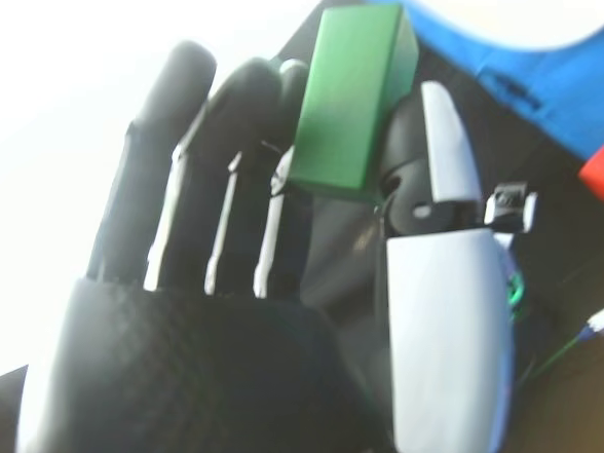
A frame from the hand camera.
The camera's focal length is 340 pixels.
<question>Determine whether point (526,105) is positioned farther from the camera than point (539,83). Yes or no?</question>
<answer>yes</answer>
<question>Determine whether point (574,134) is positioned farther from the camera than point (466,15). Yes or no?</question>
<answer>yes</answer>
<question>Determine whether point (594,111) is positioned farther from the camera than point (588,137). Yes or no?</question>
<answer>no</answer>
